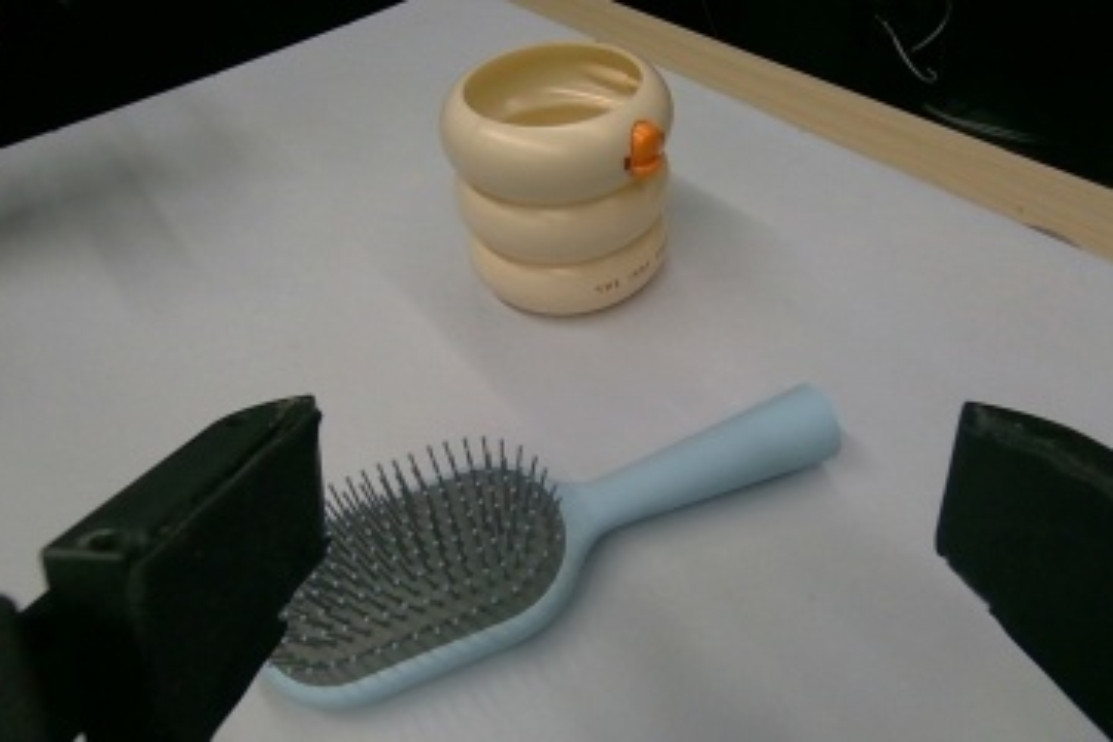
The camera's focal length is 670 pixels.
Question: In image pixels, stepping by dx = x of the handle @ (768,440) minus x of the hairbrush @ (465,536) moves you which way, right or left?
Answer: Right

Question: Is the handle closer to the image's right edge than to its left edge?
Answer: Yes

